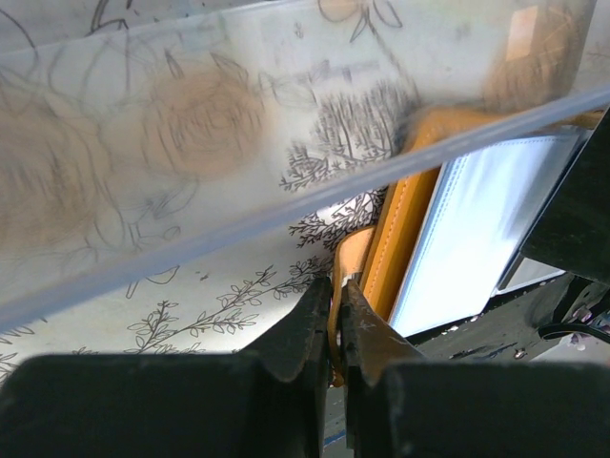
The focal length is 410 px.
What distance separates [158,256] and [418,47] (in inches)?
3.46

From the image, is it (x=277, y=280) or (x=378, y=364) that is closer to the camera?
(x=378, y=364)

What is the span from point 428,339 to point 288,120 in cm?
16.3

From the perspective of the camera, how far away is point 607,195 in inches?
5.35

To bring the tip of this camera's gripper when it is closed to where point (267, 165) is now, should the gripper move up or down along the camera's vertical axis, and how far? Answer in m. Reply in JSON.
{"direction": "up", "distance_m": 0.037}

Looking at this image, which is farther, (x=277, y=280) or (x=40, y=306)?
(x=277, y=280)

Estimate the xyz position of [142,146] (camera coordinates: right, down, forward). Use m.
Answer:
(-0.035, -0.018, 0.093)

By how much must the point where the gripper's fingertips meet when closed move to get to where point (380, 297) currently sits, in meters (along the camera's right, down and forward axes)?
(0.020, 0.007, 0.011)

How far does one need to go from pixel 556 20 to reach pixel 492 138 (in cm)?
4.0

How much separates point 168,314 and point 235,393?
10.2cm

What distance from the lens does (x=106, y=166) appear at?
0.303ft

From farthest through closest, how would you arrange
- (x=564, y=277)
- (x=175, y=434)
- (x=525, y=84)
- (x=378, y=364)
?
(x=564, y=277), (x=525, y=84), (x=378, y=364), (x=175, y=434)

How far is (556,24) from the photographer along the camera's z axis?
0.393 ft

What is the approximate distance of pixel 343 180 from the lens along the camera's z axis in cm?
12.2

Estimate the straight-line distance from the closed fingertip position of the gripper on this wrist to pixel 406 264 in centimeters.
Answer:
2.9

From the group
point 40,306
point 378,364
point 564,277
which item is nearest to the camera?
point 378,364

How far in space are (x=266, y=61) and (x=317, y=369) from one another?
0.07 metres

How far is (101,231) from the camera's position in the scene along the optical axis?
0.332 ft

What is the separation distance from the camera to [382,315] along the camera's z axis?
0.17m

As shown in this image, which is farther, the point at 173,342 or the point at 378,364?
the point at 173,342

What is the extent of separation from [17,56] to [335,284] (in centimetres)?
10.1

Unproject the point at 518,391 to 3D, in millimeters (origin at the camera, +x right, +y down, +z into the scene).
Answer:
(17, 13, 30)

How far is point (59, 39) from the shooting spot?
7.5 centimetres

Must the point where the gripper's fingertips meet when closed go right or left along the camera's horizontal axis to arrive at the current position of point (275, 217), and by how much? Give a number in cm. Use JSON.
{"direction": "left", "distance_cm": 1.9}

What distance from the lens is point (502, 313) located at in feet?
0.80

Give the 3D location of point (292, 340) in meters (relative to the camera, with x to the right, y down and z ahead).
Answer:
(-0.003, 0.024, 0.087)

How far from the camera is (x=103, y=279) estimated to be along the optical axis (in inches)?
4.30
